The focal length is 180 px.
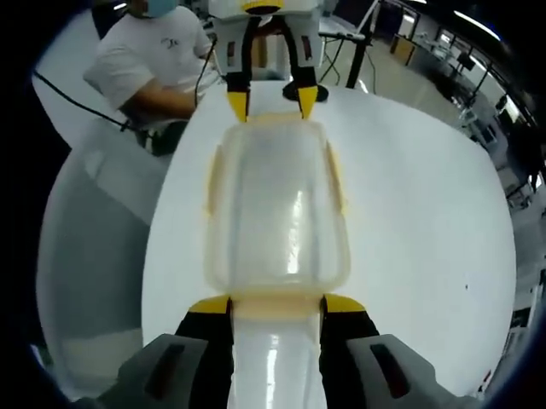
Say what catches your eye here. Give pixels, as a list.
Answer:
- chair (85, 230)
- white shirt (145, 60)

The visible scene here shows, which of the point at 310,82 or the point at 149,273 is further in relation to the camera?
the point at 149,273

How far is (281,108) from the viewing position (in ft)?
1.063

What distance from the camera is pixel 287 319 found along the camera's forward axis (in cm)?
19.0

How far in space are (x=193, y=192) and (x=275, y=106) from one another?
235mm

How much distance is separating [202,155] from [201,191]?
7.1 cm

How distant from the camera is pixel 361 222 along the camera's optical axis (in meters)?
0.236

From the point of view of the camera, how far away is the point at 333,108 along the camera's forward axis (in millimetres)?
329

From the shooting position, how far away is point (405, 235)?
8.94 inches

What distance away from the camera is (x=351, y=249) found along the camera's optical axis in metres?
0.222

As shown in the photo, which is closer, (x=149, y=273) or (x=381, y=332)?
(x=381, y=332)

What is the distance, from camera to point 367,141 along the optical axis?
0.964 feet

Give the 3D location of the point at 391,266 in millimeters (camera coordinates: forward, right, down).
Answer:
(211, 164, 80)

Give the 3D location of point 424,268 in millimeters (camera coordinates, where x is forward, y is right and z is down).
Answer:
(206, 238, 94)

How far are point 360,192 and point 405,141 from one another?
210 millimetres

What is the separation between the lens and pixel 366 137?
0.980ft

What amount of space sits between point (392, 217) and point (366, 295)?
0.406 feet

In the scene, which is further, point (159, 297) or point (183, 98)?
point (183, 98)
